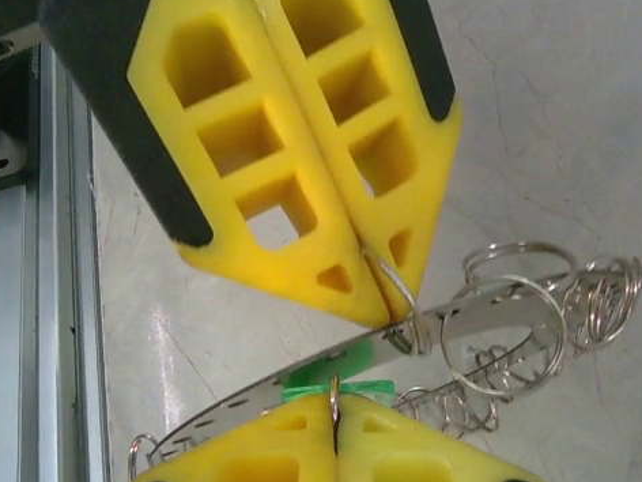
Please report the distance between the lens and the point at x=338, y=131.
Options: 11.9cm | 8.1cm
8.1cm
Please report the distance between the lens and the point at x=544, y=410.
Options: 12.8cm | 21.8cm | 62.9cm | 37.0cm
21.8cm
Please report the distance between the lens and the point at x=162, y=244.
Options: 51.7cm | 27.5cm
27.5cm
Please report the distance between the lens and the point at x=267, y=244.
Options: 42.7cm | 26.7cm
26.7cm
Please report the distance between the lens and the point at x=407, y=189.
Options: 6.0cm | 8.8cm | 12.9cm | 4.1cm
8.8cm
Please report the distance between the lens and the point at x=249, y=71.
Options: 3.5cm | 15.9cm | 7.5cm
7.5cm
